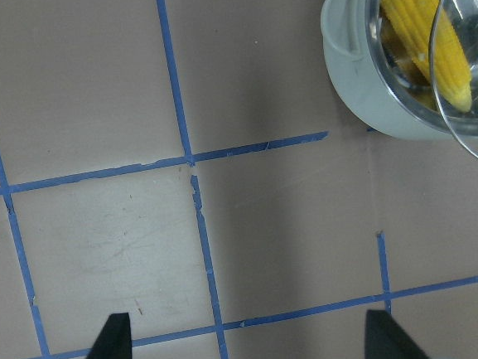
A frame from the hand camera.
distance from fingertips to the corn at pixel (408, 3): 38.6 cm
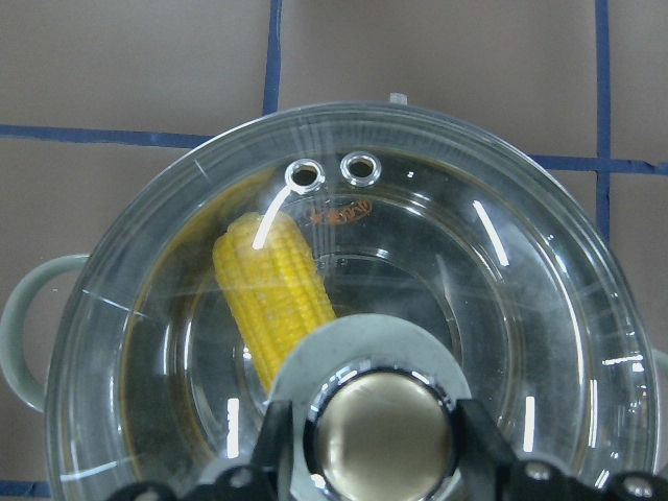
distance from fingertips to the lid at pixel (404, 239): 11.9 cm
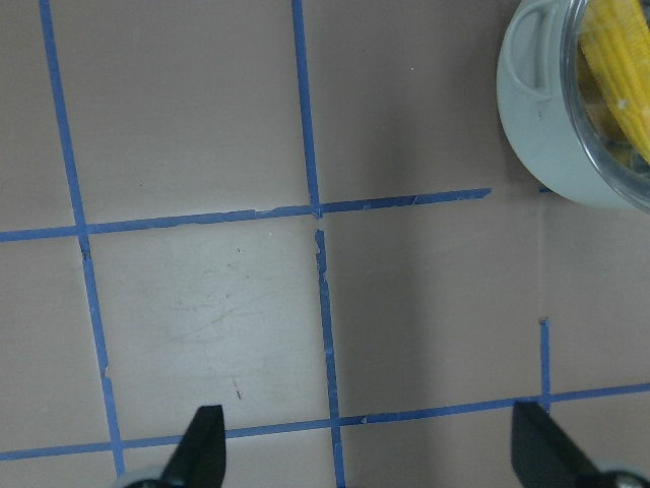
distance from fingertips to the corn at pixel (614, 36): 39.0 cm
